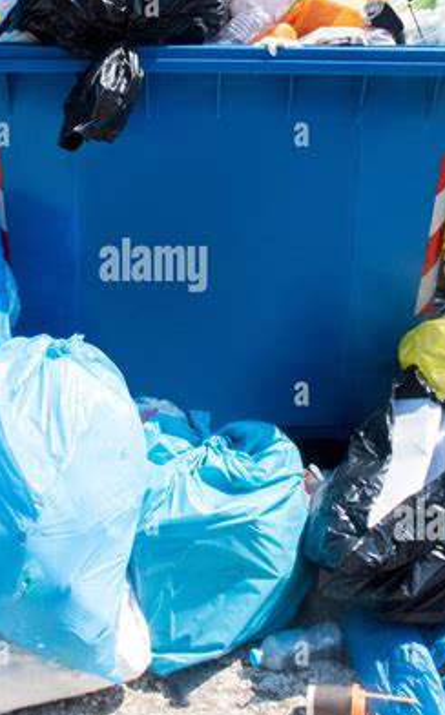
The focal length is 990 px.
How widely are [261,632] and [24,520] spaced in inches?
32.4

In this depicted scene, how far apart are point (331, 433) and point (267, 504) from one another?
681mm

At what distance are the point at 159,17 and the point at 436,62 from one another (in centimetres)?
77

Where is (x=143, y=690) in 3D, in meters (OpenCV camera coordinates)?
(-0.20, 0.83, 2.50)

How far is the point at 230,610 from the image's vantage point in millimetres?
2550

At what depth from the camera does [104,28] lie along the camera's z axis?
253 cm

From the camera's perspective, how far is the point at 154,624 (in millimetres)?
2538

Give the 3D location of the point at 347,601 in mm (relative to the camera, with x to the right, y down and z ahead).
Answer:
(309, 605, 2520)

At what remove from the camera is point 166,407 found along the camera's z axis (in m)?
3.04

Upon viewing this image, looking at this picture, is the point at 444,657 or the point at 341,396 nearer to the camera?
the point at 444,657

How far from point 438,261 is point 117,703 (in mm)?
1675

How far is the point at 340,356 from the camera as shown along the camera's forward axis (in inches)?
122

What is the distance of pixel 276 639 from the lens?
8.54 ft

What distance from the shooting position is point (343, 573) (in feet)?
8.13

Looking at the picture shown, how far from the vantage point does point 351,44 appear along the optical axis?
2703 millimetres

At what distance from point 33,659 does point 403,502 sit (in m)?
0.98

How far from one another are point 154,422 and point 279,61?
42.9 inches

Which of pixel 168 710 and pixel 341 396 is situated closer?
pixel 168 710

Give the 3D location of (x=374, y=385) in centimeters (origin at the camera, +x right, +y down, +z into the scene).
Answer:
(48, 9, 316)

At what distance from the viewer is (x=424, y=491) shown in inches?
99.9
